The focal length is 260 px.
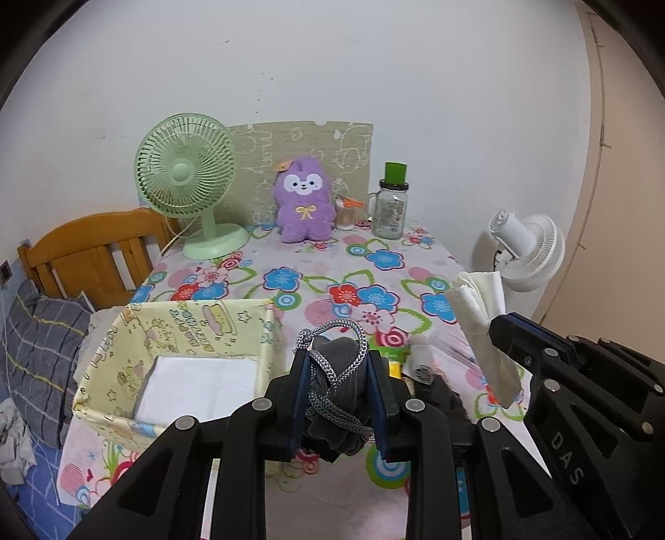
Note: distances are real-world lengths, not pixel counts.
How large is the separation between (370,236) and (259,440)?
0.600 meters

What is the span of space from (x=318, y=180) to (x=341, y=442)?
578 mm

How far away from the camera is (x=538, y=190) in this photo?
73.0 centimetres

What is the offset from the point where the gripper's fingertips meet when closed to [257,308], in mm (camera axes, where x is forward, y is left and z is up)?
(126, 79, 16)

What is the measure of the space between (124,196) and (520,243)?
122.4cm

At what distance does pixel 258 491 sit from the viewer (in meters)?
0.046

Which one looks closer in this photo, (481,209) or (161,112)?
(161,112)

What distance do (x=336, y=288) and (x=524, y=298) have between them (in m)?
1.185

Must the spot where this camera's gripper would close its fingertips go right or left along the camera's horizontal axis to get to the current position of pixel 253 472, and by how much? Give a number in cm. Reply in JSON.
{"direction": "left", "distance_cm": 2.0}

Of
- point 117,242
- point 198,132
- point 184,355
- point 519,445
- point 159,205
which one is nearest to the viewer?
point 519,445

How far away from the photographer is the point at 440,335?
35.3cm

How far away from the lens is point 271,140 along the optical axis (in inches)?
22.02

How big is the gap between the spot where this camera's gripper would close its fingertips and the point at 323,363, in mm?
24

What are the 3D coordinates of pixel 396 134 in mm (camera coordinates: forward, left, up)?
(595, -170, 427)

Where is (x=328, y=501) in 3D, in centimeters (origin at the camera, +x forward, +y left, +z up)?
(17.5, 0.5, -19.3)

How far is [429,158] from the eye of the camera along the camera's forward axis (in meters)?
0.643

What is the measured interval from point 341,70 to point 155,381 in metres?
0.749

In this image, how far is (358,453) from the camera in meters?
0.217

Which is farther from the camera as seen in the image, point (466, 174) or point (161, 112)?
point (466, 174)

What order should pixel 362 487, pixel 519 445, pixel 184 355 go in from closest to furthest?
pixel 519 445, pixel 362 487, pixel 184 355

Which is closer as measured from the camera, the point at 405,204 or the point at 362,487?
the point at 362,487

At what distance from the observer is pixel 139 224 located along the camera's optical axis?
0.567 metres

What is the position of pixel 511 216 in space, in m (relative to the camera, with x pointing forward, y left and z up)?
(0.619, -0.538, 0.225)

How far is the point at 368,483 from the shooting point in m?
0.190

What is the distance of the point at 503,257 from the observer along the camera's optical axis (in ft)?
2.293

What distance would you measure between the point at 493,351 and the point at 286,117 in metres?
0.656

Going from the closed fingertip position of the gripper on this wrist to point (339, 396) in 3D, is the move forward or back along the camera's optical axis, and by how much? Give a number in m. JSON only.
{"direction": "back", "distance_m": 0.026}
